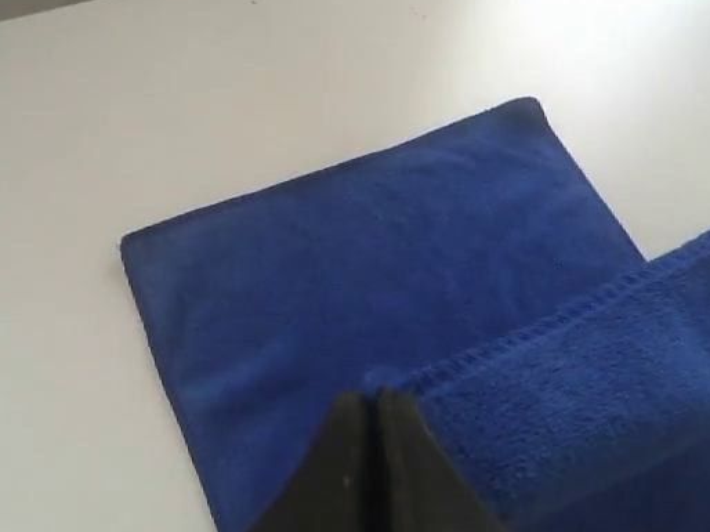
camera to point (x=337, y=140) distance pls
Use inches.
Roughly 17.7in from the viewpoint.

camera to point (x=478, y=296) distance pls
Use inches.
Roughly 15.1in from the viewpoint.

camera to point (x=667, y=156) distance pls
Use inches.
Roughly 17.7in from the viewpoint.

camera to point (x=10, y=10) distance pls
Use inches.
Roughly 19.2in from the viewpoint.

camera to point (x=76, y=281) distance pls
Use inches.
Roughly 15.0in from the viewpoint.

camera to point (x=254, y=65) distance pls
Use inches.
Roughly 18.9in from the viewpoint.

